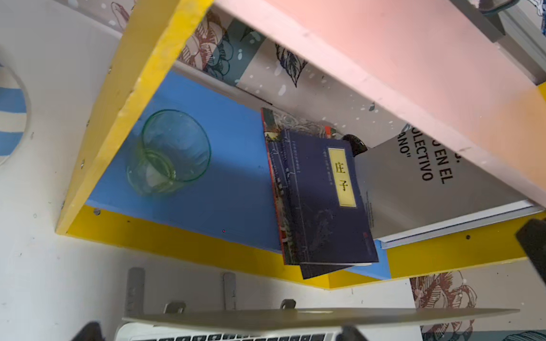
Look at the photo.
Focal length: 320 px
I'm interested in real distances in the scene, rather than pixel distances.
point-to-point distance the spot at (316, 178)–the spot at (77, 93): 400mm
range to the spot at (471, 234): 507mm
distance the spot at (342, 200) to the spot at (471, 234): 176mm
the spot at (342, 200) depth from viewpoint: 516mm
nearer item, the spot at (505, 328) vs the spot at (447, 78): The spot at (447, 78)
